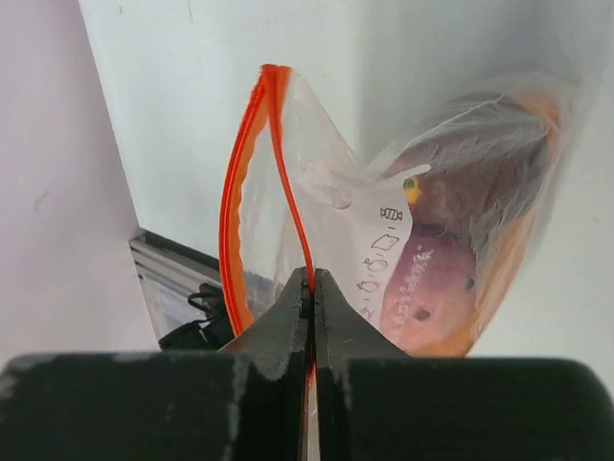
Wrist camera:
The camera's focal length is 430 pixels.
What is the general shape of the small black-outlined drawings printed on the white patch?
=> Rounded, roughly oval outlines
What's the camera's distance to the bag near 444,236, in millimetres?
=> About 252 mm.
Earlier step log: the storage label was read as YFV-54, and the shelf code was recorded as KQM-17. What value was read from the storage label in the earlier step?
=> YFV-54
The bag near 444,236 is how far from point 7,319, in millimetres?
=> About 673 mm.
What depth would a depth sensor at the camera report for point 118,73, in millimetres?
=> About 608 mm.
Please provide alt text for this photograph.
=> A gripper is positioned at the orange-red edge of a clear plastic item with contents inside, above a pale surface.
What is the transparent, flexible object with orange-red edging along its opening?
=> A clear plastic bag
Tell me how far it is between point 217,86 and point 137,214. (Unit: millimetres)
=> About 358 mm.
